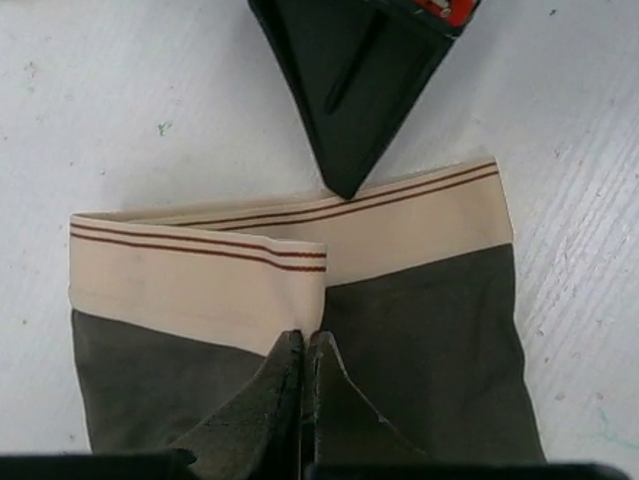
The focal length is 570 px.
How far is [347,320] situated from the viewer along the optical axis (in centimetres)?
23.1

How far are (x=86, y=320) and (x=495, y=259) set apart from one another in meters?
0.169

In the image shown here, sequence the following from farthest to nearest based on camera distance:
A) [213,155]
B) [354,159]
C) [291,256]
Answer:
[213,155] → [354,159] → [291,256]

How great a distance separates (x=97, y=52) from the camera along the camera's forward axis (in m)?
0.253

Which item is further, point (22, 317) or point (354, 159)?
point (22, 317)

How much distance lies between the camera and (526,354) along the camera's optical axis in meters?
0.226

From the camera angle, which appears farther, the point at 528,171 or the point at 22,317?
the point at 22,317

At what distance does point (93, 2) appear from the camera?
254mm

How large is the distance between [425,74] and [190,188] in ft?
0.401

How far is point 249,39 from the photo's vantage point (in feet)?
0.800

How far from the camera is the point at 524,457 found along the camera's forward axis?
0.222 meters

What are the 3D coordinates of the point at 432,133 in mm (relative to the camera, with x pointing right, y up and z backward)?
(47, 44, -232)

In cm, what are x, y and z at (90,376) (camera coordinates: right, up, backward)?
(-9.8, -5.8, -24.3)

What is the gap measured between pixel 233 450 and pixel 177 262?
0.419ft

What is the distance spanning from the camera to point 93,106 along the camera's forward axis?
0.253 meters

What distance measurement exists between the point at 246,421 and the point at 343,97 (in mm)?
129

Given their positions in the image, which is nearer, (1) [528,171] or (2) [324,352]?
(2) [324,352]

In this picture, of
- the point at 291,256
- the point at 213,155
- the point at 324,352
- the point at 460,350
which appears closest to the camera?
the point at 324,352

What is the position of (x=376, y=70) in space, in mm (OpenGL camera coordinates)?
(18, 53, -176)

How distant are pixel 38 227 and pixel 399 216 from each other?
0.160 metres

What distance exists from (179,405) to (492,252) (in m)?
0.142

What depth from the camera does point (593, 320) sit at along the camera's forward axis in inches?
8.77

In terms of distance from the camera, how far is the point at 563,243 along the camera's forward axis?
0.738 feet
